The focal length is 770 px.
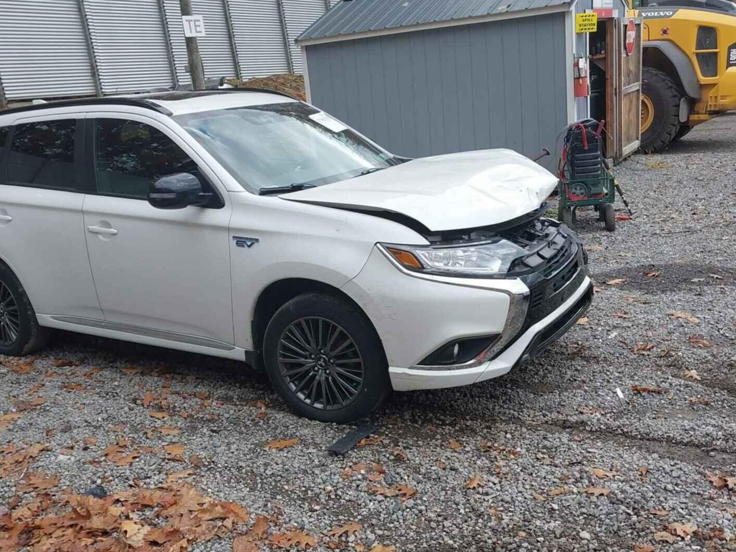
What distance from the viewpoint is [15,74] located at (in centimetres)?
1341

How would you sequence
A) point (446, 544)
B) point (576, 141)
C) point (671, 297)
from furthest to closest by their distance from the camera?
point (576, 141) → point (671, 297) → point (446, 544)

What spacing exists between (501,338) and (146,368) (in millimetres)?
2782

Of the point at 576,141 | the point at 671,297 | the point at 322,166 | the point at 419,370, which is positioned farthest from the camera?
the point at 576,141

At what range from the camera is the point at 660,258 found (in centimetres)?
753

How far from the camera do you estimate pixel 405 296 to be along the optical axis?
3.92 m

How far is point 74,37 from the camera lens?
14.6 metres

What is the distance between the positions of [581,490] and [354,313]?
4.66 feet

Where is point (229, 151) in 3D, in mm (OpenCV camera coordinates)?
(-853, -766, 4709)

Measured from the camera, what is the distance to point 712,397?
448 centimetres

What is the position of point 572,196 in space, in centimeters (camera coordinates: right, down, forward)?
(225, -87, 863)

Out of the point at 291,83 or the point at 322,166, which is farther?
the point at 291,83

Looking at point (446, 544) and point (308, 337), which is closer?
point (446, 544)

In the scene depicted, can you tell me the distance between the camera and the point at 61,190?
5.18 meters

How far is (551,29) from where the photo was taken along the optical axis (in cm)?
1043

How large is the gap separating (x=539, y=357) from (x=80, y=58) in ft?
41.1

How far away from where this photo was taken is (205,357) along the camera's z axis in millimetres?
5685

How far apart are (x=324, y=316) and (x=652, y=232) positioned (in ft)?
18.3

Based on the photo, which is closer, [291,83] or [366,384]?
[366,384]

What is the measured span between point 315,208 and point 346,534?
1.75 m

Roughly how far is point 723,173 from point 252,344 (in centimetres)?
959

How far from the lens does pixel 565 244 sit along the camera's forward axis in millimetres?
4680

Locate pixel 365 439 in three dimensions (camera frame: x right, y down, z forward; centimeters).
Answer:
(-1, 89, 419)
